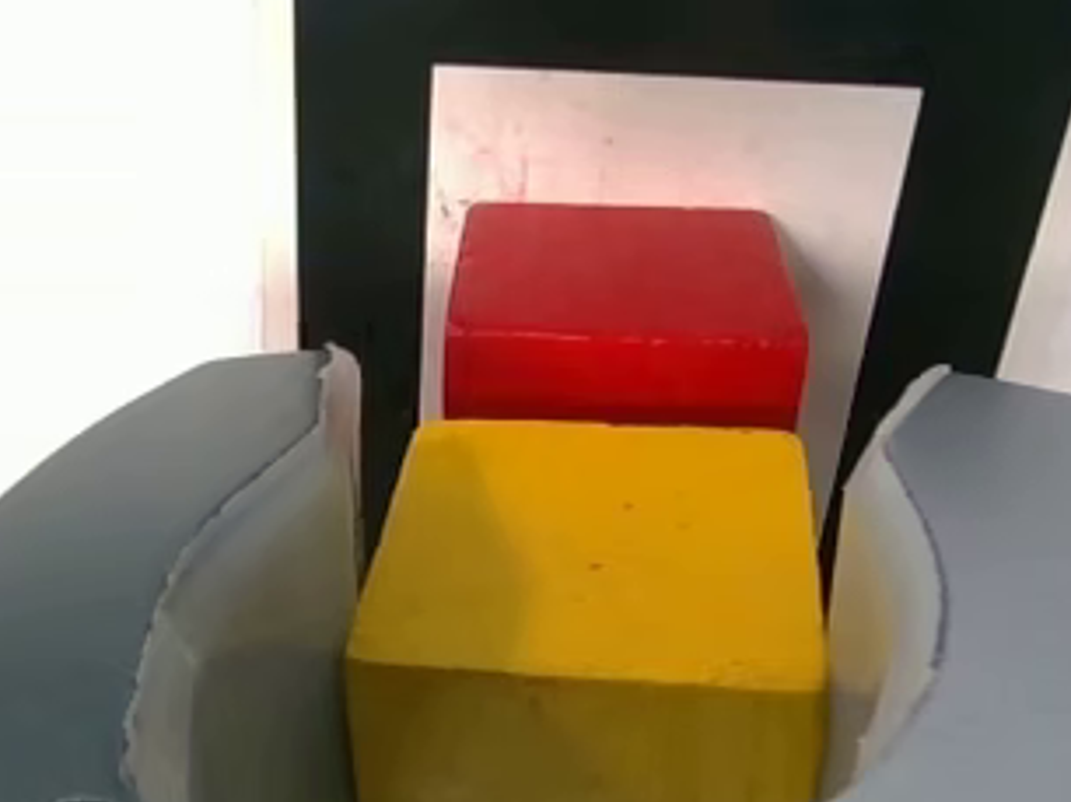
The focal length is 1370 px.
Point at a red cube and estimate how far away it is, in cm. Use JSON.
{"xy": [589, 313], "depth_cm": 15.5}
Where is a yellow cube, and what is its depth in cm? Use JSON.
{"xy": [589, 646], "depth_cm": 11.5}
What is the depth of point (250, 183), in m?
0.189
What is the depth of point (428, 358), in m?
0.199
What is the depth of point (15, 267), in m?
0.201
